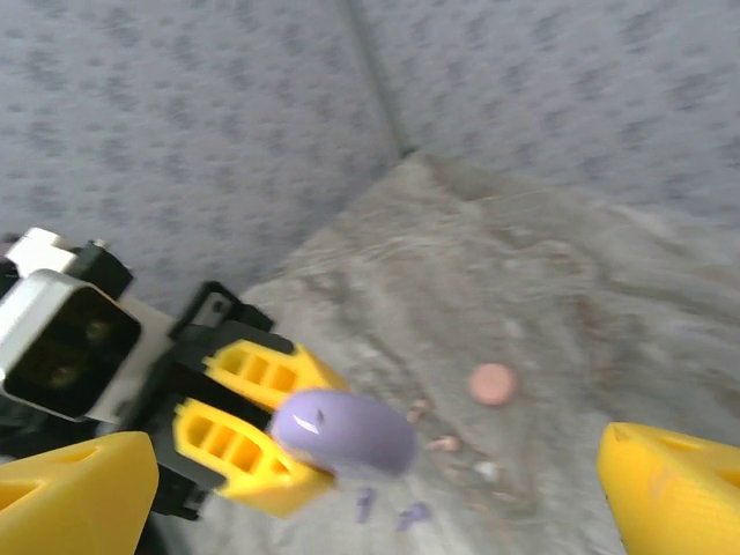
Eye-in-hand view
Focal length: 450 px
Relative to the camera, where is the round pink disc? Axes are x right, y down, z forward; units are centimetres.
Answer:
(13.7, 11.8, 50.5)
